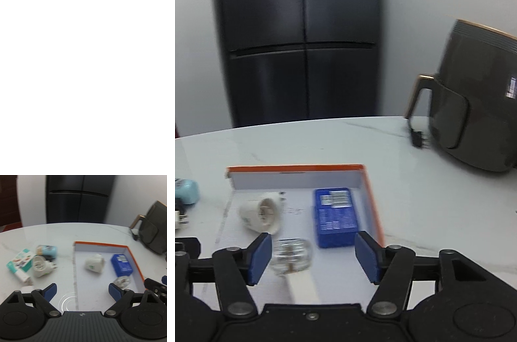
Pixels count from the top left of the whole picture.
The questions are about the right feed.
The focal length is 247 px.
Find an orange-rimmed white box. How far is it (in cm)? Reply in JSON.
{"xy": [372, 201], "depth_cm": 33.5}
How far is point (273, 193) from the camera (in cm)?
36.2
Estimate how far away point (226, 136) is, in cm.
58.9
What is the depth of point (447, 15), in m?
0.669
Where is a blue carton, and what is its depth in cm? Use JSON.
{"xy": [335, 217], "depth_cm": 33.0}
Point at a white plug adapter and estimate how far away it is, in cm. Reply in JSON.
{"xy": [262, 212], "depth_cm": 32.2}
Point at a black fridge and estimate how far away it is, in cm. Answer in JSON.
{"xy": [297, 33], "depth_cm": 112.8}
